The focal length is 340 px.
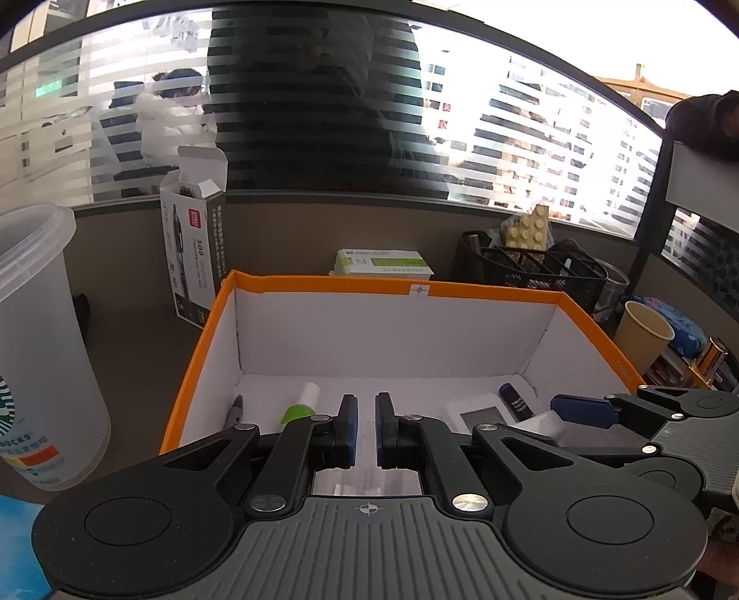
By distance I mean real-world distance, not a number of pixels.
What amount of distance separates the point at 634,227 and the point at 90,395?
77.0cm

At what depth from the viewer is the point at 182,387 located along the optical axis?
14.6 centimetres

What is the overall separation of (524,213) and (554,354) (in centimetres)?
20.6

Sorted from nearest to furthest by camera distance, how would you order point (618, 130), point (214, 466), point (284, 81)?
point (214, 466) → point (284, 81) → point (618, 130)

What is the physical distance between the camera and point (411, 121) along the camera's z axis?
319mm

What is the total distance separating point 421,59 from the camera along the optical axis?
10.94 inches

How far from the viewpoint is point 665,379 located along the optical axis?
13.36 inches

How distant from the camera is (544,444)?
81 mm

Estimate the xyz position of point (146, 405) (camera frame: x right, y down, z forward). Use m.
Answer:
(-0.197, 0.076, 0.249)

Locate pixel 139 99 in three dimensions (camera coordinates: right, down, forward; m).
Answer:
(-0.231, -0.220, 0.232)

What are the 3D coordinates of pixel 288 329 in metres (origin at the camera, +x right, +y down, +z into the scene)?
(-0.066, 0.008, 0.270)

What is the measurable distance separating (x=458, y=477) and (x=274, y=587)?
45mm

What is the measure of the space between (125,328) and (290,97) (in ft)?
1.005

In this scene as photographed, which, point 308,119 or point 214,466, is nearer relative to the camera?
point 214,466

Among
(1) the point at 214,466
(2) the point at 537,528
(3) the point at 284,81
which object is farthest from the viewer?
(3) the point at 284,81

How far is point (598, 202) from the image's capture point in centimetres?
42.6

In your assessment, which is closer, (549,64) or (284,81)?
(284,81)

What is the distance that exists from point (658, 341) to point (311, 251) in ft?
1.345

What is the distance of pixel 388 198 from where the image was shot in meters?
0.358

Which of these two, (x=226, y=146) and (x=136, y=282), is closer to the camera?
(x=226, y=146)

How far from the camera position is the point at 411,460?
98 mm

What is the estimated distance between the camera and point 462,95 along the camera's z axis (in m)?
0.310

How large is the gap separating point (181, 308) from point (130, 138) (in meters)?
0.198
